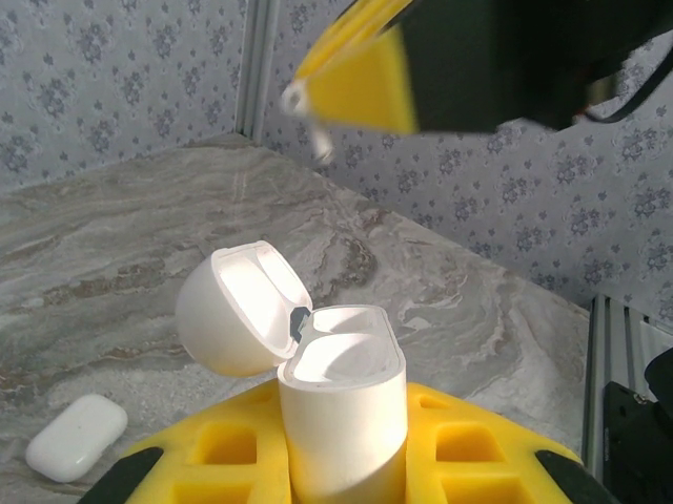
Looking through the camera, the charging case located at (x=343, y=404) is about 59 mm away.
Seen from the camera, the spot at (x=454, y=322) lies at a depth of 518 mm.
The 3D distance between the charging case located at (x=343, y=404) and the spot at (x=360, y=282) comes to 478 mm.
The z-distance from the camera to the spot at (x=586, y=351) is 540 mm.
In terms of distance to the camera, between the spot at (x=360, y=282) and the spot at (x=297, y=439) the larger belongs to the spot at (x=360, y=282).
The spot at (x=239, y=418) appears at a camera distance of 70 mm.
